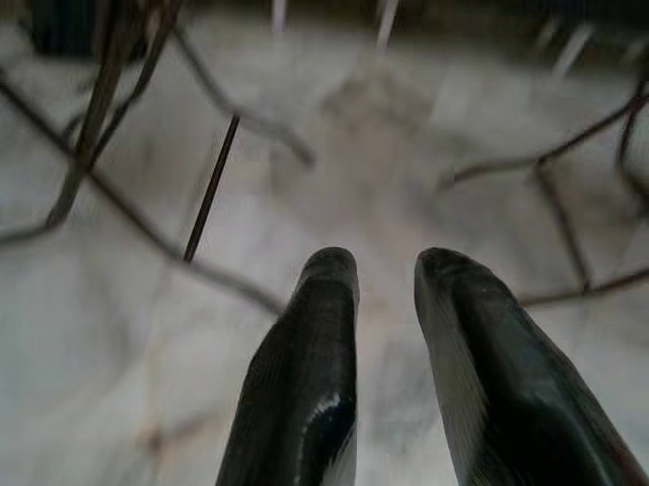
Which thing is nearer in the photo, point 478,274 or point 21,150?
point 478,274

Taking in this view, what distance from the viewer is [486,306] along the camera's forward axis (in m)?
0.067

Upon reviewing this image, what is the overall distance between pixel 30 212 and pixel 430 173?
838 millimetres

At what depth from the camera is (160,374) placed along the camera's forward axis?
0.666m

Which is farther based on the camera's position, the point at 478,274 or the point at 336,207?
the point at 336,207

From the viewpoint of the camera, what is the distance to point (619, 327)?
0.803m

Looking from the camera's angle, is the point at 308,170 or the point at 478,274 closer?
the point at 478,274

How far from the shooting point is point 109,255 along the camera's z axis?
0.782 m

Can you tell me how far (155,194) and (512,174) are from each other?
792 mm

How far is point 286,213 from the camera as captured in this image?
2.763ft

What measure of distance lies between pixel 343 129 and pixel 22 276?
0.730m

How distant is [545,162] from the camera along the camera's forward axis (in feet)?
3.207

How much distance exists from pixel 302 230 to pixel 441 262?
29.45 inches

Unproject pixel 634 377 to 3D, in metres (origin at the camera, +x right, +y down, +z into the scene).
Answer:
(0.598, 0.267, 0.774)

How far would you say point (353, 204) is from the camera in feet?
2.841

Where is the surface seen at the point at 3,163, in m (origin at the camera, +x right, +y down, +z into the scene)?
(-0.647, -0.151, 0.826)

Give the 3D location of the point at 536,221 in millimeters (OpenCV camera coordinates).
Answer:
(469, -37, 886)

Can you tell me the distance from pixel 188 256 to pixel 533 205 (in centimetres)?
74.7

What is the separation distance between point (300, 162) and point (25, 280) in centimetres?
59.0

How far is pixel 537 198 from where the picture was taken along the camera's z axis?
917 mm

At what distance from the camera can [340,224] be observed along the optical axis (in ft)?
2.758
